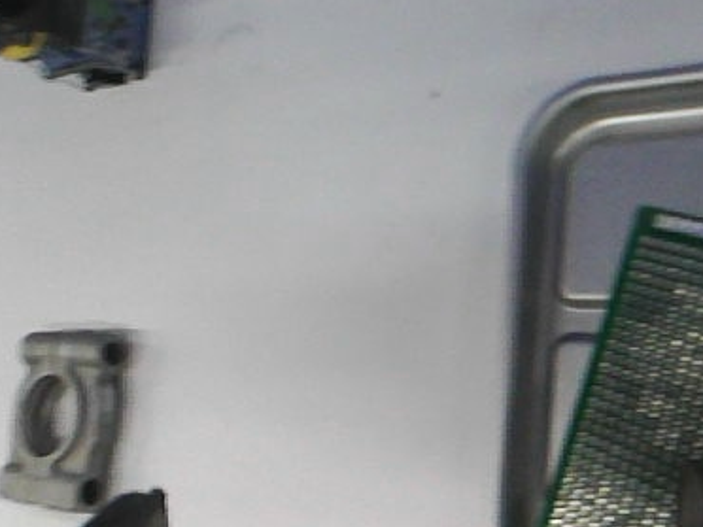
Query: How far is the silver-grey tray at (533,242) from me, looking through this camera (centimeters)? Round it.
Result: It's about 21 cm away.
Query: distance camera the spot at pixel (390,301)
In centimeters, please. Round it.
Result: Maybe 23 cm.
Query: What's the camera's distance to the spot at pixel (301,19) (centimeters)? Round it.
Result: About 27 cm.
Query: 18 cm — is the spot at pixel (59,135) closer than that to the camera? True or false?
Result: false
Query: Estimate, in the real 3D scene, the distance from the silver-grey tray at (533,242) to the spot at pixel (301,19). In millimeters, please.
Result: 110 mm
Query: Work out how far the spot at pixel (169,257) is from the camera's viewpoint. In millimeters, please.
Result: Approximately 285 mm.
